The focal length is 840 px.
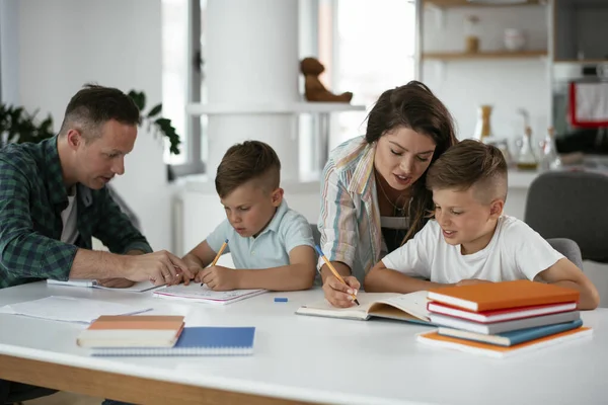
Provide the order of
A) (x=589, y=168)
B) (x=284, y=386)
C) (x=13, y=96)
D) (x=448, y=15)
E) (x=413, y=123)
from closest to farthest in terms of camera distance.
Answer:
(x=284, y=386) → (x=413, y=123) → (x=13, y=96) → (x=589, y=168) → (x=448, y=15)

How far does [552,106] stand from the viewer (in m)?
5.88

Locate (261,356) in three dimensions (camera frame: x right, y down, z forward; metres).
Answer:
(-0.07, 0.25, 1.37)

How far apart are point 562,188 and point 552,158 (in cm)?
114

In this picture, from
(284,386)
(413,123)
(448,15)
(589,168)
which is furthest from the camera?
(448,15)

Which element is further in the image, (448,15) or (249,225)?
(448,15)

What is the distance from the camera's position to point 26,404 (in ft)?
10.4

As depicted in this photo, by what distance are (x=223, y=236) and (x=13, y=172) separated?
23.0 inches

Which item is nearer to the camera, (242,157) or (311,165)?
(242,157)

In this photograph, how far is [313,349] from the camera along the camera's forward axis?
142 cm

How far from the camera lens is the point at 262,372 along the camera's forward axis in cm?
128

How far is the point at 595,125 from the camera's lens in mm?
5773

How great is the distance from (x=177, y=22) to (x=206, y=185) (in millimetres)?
1845

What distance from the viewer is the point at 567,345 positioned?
4.75ft

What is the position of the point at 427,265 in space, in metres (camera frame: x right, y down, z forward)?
(0.29, 0.15, 1.98)

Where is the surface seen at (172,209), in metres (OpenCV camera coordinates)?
(-0.76, 0.04, 4.87)

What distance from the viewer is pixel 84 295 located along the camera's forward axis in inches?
77.2

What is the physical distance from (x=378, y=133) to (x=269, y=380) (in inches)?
39.3

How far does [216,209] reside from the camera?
3.84 meters

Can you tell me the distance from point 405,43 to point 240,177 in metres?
4.87

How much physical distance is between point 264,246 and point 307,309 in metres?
0.53

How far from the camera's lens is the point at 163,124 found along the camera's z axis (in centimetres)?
321

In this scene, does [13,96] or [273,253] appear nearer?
[273,253]
